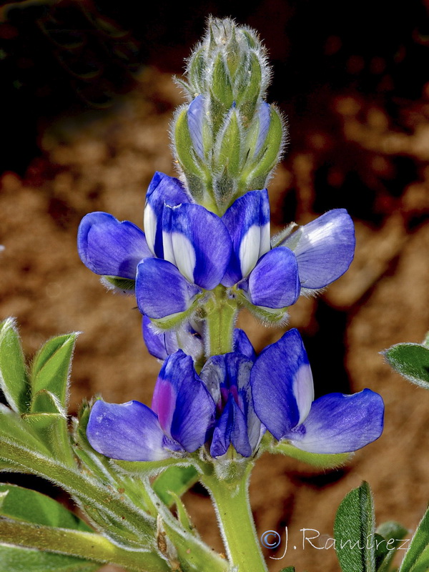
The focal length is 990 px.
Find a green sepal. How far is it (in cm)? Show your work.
Position in the image: (188, 156)
Edge pixels: (179, 109), (200, 203)
Size in the image = sqrt((200 - 179)**2 + (203 - 109)**2) = 96 px
Real size ~ 1.3 cm
Depth = focal length * real size / size in the image = 990 * 1.3 / 96 = 13.4 cm
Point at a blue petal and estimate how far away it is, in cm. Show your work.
Position in the image: (282, 384)
Edge pixels: (277, 438), (290, 329)
Size in the image = sqrt((290 - 277)**2 + (438 - 329)**2) = 110 px
Real size ~ 1.5 cm
Depth = focal length * real size / size in the image = 990 * 1.5 / 110 = 13.5 cm
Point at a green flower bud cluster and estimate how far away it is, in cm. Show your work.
Position in the image: (226, 117)
Edge pixels: (222, 213), (230, 20)
Size in the image = sqrt((230 - 222)**2 + (213 - 20)**2) = 193 px
Real size ~ 2.6 cm
Depth = focal length * real size / size in the image = 990 * 2.6 / 193 = 13.3 cm
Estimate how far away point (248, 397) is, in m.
0.137
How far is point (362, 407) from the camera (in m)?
0.137
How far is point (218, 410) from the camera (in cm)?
13.8
